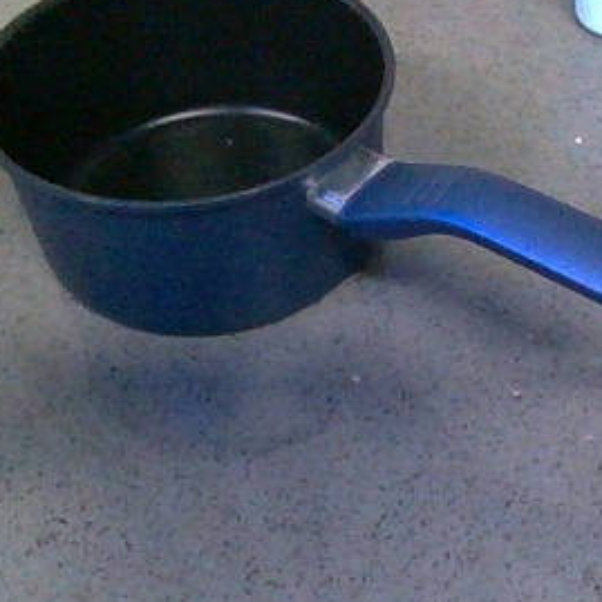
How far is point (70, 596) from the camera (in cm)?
30.7
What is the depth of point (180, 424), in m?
0.351
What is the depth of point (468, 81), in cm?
50.2
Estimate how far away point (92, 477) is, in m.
0.339
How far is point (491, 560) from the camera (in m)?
0.318
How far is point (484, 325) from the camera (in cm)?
38.8
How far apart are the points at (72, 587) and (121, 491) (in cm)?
4.1
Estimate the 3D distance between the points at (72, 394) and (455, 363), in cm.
16.2
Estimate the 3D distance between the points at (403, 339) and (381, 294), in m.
0.028
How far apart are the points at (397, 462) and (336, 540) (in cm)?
4.1
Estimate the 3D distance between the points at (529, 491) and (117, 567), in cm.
15.5
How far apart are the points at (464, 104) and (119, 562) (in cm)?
30.7
